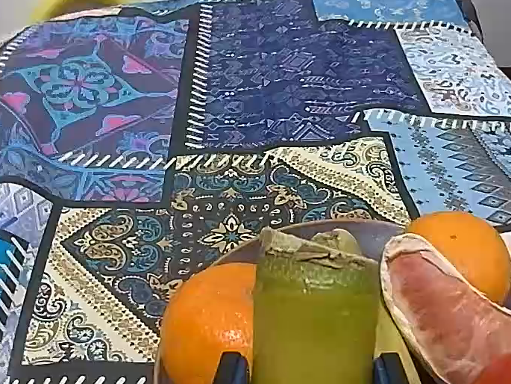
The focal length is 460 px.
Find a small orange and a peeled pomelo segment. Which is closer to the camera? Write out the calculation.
Small orange: pixel (468, 242), depth: about 21.0 cm
Peeled pomelo segment: pixel (455, 329), depth: about 18.6 cm
Compare the depths: 18.6 < 21.0
Closer: peeled pomelo segment
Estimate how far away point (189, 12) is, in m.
0.459
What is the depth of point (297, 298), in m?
0.104
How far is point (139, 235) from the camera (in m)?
0.268
